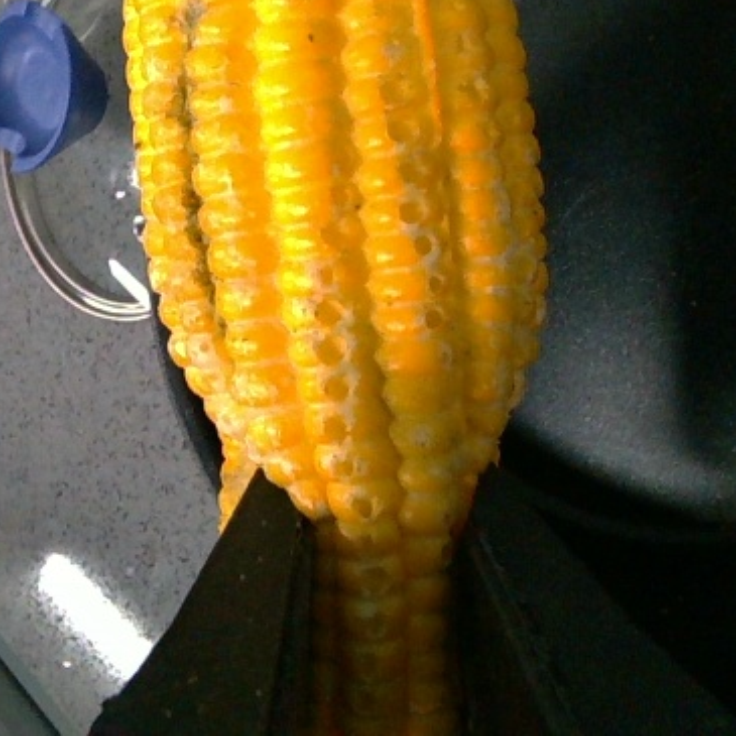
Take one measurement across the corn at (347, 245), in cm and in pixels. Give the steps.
Physical size ≈ 4.4 cm
Edge pixels: (148, 266), (543, 226)
Apparent size = sqrt((543 - 148)^2 + (266 - 226)^2) = 397 px
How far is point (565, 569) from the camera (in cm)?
7.2
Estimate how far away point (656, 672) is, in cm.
6.2
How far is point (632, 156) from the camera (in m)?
0.191
